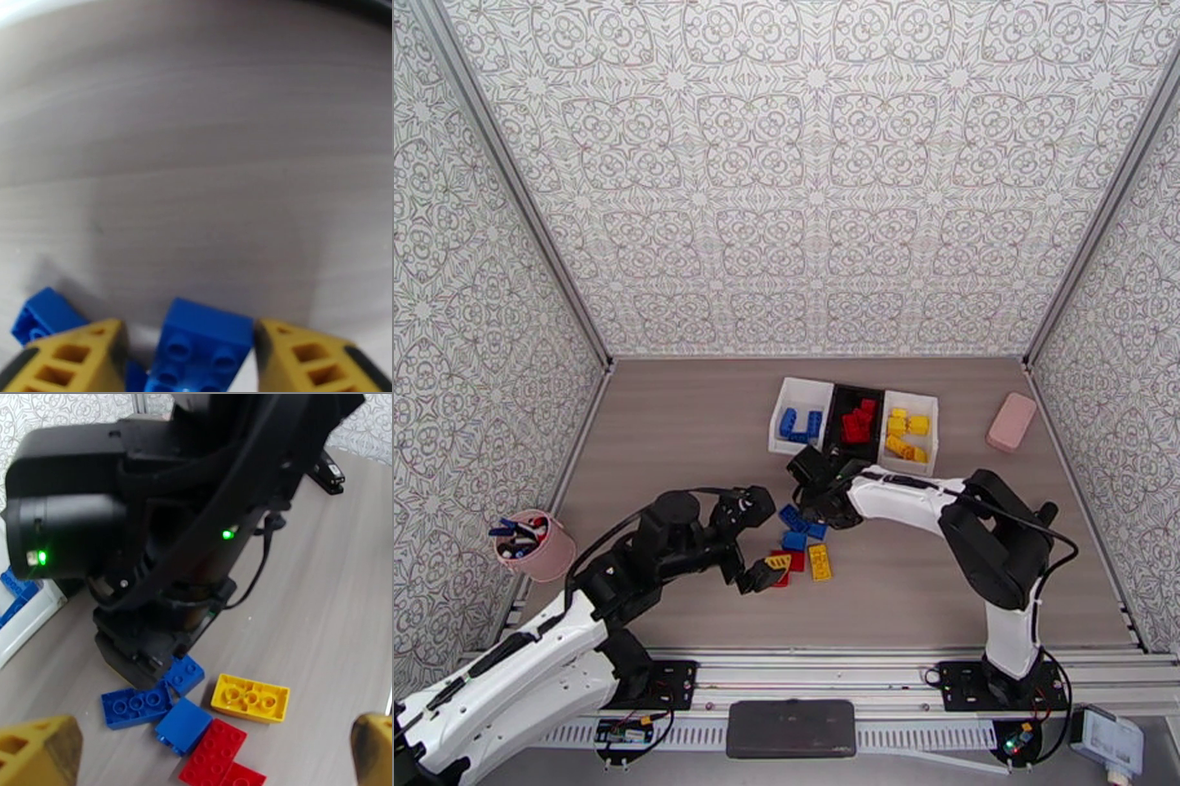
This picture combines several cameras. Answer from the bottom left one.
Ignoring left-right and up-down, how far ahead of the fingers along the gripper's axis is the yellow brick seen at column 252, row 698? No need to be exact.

Approximately 5 inches.

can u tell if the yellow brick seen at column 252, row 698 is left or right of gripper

Hmm, right.

